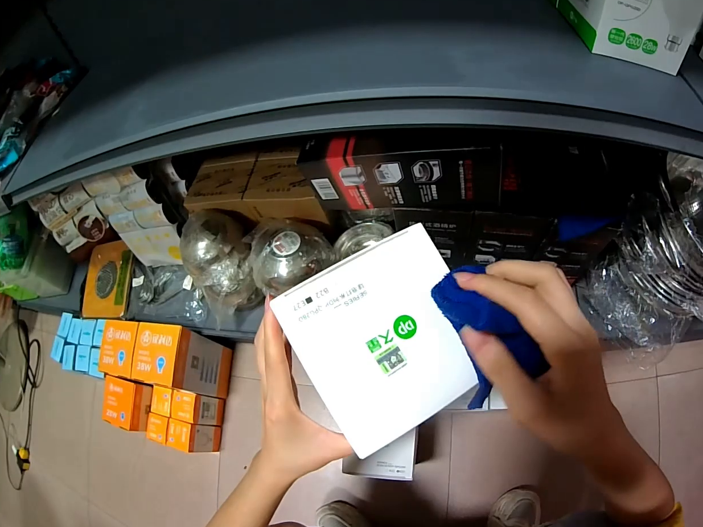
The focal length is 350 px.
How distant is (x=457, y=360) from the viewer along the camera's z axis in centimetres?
19.3

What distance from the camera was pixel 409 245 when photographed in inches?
8.27

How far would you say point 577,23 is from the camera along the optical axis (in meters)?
0.22

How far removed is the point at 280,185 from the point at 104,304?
55.6cm

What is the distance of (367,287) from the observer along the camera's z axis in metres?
0.20

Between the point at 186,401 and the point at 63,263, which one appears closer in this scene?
the point at 186,401

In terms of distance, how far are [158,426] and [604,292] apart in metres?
0.88

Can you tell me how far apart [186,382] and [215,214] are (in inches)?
12.80

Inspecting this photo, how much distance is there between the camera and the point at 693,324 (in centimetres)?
37.9

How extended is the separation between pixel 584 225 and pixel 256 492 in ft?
1.41

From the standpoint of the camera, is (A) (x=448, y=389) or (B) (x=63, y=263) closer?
(A) (x=448, y=389)

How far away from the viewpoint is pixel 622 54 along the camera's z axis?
0.20 m

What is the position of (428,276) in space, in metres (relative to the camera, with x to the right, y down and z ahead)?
(0.046, 0.008, 0.207)

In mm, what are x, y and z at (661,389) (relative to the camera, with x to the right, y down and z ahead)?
(650, 269, 489)

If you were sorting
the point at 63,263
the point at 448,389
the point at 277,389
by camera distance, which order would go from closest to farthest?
the point at 448,389 → the point at 277,389 → the point at 63,263

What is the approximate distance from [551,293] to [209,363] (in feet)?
2.20

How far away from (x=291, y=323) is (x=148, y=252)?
2.053 ft

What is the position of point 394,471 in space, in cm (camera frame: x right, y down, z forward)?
(5.5, 29.6, 43.4)

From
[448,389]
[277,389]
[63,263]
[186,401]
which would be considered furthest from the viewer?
[63,263]

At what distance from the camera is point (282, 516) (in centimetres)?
59.3

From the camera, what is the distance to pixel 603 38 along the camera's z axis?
0.628 feet

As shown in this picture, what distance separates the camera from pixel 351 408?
0.598 feet
